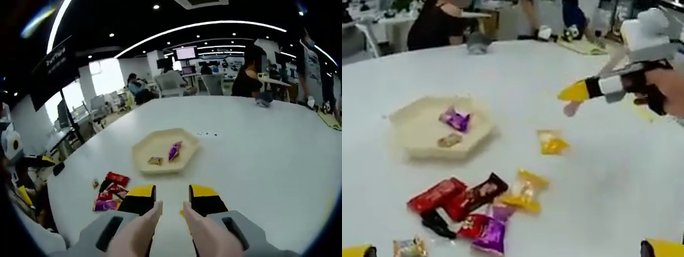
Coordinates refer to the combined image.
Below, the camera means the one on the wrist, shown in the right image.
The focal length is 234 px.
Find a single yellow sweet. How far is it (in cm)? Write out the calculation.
Position in the image: (551, 143)
Opposite edges: (539, 142), (566, 142)
Apparent span = 566 − 539 = 27 px
True span ≈ 5.2 cm
Distance from the camera = focal length × true span ÷ apparent span = 234 × 5.2 ÷ 27 = 45.1 cm
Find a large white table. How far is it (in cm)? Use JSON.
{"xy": [344, 187], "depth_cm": 30.3}
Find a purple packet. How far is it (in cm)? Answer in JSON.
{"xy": [493, 233], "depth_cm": 26.0}
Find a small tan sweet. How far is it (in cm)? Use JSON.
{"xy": [409, 248], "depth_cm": 23.4}
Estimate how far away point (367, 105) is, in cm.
52.6
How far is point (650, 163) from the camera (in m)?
0.423
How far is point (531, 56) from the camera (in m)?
1.011
